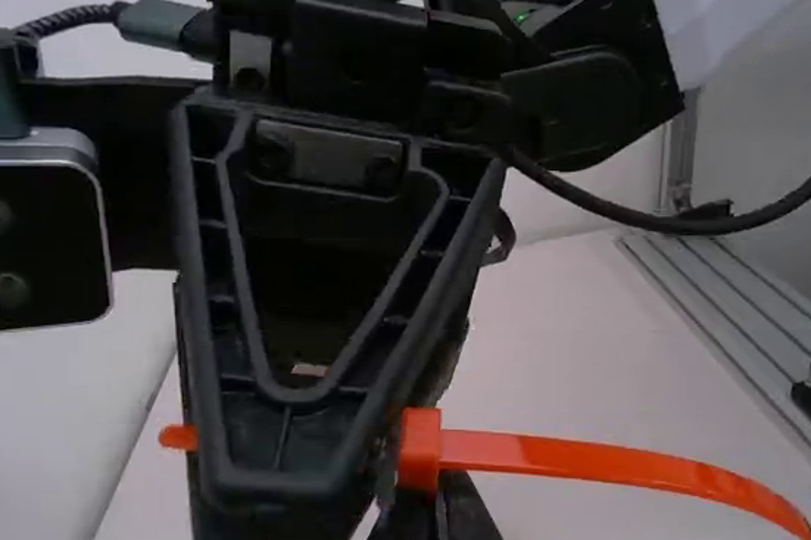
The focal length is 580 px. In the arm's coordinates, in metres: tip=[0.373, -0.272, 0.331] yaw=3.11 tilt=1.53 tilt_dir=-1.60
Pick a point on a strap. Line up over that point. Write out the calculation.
Strap: pixel (433, 450)
Where the gripper would land: (433, 496)
Offset right in the picture ~ 0.003 m
Offset up in the picture ~ -0.008 m (measured parallel to the ground, though from here the point appears above the landing spot)
Picture right, in the arm's axes = (cos(yaw), sin(yaw)) = (cos(3.11), sin(3.11)) = (-1.000, 0.032)
Picture up, in the arm's axes = (-sin(yaw), cos(yaw)) = (-0.032, -1.000)
Move = offset right * picture right + offset up * picture up = 0.003 * (-1.000, 0.032) + (-0.008) * (-0.032, -1.000) = (-0.003, 0.008) m
Target = tip + move = (0.373, -0.272) + (-0.003, 0.008) = (0.370, -0.264) m
Length of the move = sqrt((-0.003)**2 + 0.008**2) = 0.009 m
Lined up before moving (within 0.02 m)? 0.009 < 0.02, so yes
